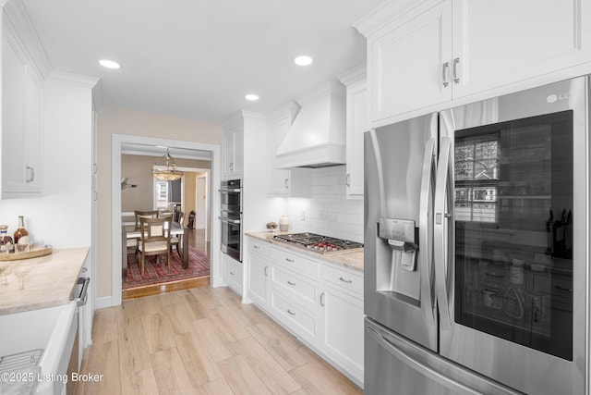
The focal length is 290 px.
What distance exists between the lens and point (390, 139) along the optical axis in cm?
150

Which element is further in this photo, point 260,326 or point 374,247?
point 260,326

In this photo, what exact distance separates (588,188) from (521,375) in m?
0.68

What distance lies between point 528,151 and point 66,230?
10.6 feet

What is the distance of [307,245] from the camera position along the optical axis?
2684 millimetres

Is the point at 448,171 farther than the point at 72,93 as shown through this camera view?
No

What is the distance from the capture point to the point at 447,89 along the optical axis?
4.37 ft

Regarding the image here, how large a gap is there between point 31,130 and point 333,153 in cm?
230

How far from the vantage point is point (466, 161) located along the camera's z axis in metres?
1.18

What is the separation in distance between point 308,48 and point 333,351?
2.29 meters

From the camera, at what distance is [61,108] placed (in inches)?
100

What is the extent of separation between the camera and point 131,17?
1773 millimetres

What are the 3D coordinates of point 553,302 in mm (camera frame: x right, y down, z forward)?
(850, 347, 964)

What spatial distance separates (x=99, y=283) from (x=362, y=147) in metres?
3.44

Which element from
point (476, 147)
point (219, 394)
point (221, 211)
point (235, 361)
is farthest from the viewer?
point (221, 211)

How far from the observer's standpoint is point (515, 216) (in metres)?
1.05

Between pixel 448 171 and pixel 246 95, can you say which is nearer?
pixel 448 171

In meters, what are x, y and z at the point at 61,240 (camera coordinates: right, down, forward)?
(-2.03, 0.37, 2.54)

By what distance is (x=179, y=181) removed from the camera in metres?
10.0

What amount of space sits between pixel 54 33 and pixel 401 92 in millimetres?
2278

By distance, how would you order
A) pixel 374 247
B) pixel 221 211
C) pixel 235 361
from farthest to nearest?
pixel 221 211 > pixel 235 361 > pixel 374 247

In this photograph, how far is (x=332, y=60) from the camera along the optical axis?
2.32m

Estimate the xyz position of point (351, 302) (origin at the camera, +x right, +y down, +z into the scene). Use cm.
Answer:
(40, 75, 210)
